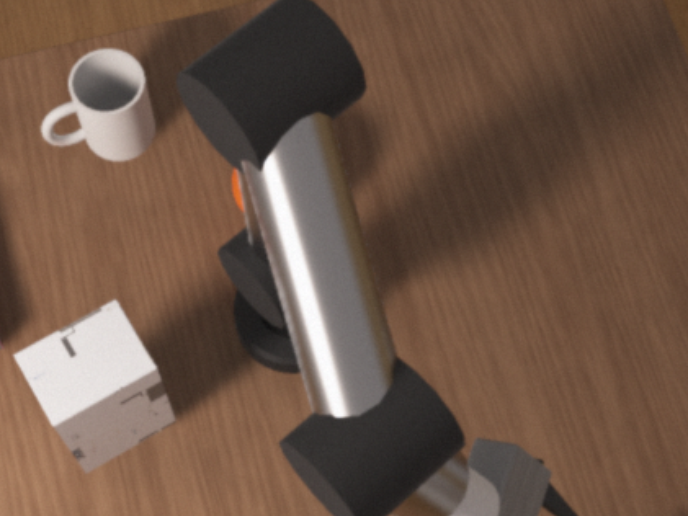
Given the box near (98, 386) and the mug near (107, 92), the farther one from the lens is the mug.
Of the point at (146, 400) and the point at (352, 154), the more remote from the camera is the point at (352, 154).
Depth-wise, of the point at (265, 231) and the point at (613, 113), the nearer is the point at (265, 231).
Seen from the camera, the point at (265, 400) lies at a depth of 117.4 cm.
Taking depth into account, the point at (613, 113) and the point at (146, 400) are 54.8 cm apart.
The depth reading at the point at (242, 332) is 116.3 cm.
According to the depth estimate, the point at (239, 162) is 83.4 cm from the camera.
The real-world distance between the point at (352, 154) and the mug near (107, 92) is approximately 24.3 cm.
